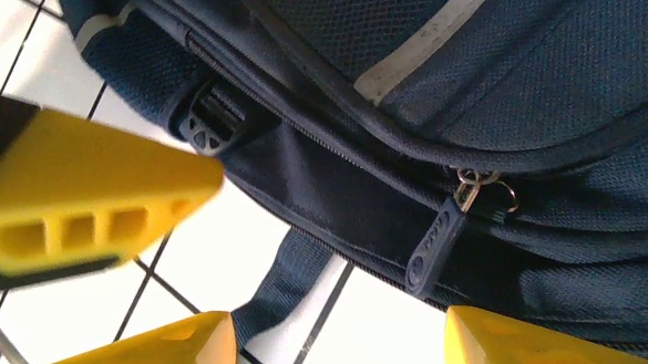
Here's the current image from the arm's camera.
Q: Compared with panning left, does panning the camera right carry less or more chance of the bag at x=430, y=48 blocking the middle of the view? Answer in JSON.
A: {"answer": "more"}
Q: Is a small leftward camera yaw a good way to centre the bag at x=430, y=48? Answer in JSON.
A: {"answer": "no"}
